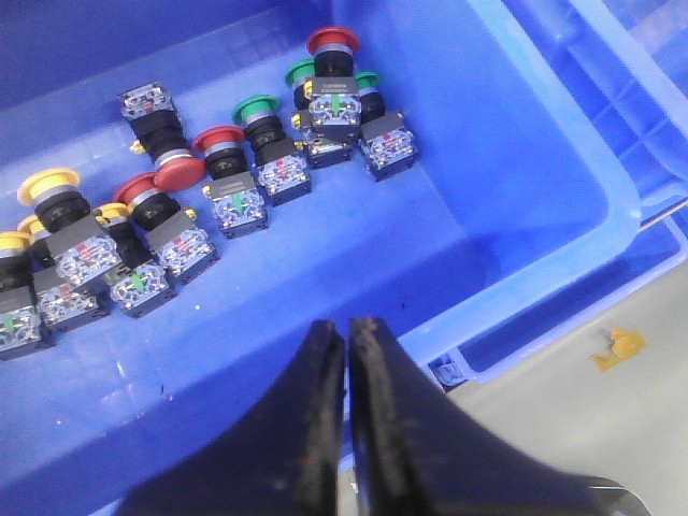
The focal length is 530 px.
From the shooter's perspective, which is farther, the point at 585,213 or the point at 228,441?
the point at 585,213

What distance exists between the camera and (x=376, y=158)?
0.389 m

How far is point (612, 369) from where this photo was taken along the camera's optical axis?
3.864 feet

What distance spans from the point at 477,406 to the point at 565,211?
969 millimetres

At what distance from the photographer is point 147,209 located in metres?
0.367

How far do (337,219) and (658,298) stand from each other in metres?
1.123

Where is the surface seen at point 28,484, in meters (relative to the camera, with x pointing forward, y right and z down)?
(0.331, -0.198, 0.157)

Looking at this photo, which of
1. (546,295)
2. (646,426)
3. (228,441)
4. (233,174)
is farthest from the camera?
(646,426)

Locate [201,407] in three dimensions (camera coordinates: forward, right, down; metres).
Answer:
(0.353, -0.096, 0.116)

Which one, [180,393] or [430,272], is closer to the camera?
[180,393]

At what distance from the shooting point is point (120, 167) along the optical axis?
1.325 ft

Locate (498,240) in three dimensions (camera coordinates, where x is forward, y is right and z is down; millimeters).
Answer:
(356, 103, 4)

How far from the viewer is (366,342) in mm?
113

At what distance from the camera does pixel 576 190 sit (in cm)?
26.3

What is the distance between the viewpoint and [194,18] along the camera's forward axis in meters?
0.422

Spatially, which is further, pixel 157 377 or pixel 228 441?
pixel 157 377

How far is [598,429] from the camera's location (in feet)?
3.708

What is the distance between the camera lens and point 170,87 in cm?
42.7

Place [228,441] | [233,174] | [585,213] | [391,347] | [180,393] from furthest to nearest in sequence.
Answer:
[233,174], [180,393], [585,213], [391,347], [228,441]

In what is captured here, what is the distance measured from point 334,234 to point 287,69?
5.21 inches

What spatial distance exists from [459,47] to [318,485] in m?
0.277

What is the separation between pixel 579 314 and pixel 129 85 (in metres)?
0.709

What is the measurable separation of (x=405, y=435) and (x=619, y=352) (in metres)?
1.286
